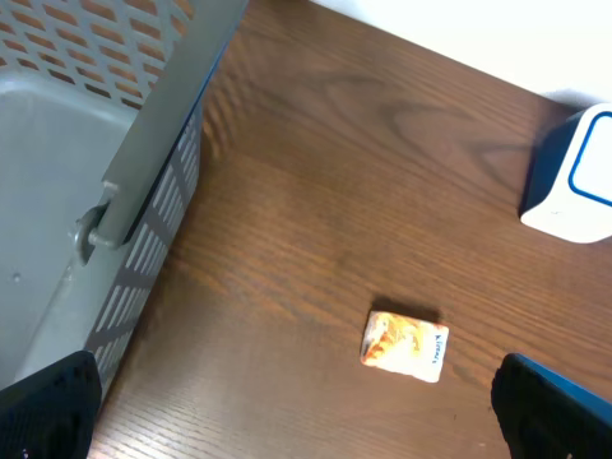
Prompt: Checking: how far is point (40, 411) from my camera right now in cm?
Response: 7.6 centimeters from the camera.

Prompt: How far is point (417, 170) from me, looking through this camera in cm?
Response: Somewhere near 46.8 centimeters.

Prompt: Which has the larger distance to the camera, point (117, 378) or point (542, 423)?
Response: Point (117, 378), I'd say.

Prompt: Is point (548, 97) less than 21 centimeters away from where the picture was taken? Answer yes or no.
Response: No

